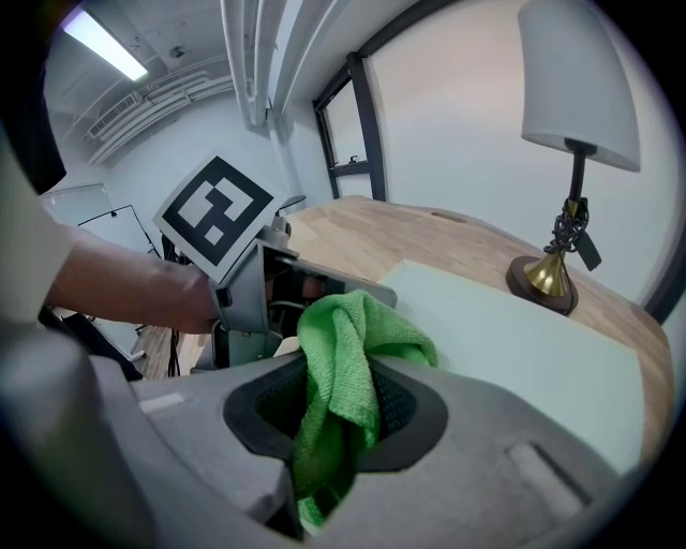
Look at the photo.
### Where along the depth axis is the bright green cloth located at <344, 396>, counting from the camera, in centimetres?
7.2 centimetres.

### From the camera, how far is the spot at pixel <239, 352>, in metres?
0.097 metres.

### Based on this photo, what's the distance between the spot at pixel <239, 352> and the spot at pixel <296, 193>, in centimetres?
271.8 centimetres.

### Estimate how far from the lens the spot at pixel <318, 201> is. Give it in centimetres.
197.1 centimetres.

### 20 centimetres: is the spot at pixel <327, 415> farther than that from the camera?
No.

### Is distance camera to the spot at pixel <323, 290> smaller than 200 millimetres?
Yes.

